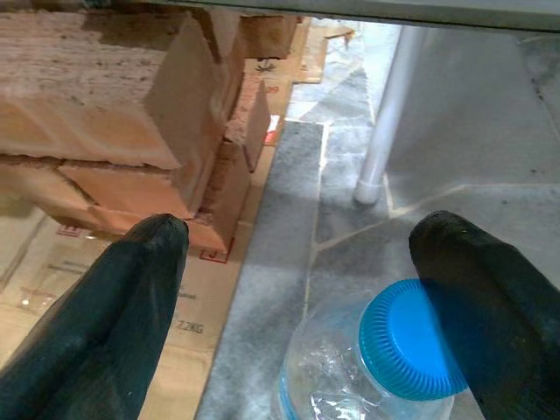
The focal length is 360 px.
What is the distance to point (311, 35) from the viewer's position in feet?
1.91

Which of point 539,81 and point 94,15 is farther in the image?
point 539,81

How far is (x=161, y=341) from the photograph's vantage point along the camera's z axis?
7.9 centimetres

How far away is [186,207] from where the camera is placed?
30.5 centimetres

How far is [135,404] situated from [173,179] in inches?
8.74

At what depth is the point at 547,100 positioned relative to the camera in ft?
1.44

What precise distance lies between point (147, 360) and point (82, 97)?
0.19m

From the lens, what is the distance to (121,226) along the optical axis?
1.173 ft

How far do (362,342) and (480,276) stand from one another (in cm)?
3.5

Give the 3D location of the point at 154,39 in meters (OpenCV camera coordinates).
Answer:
(-0.081, -0.111, 0.234)

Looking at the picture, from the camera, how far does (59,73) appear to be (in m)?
0.22

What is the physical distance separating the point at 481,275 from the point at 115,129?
222mm

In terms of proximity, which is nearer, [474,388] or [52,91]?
[474,388]

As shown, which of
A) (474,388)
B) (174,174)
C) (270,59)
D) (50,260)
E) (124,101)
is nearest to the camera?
(474,388)

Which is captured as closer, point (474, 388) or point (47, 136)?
point (474, 388)

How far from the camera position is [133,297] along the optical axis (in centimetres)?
6.3

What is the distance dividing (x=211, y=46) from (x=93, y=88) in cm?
12.5

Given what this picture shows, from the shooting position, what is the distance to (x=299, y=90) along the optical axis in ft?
1.69

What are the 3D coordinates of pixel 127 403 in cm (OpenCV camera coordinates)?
(-2.7, 3.6, 6.4)

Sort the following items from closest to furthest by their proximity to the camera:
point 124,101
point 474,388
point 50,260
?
point 474,388 < point 124,101 < point 50,260

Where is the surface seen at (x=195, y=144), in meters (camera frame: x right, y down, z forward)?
(-0.069, -0.053, 0.299)

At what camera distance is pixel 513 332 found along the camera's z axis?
62 millimetres

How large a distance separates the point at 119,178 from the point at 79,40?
0.10 meters
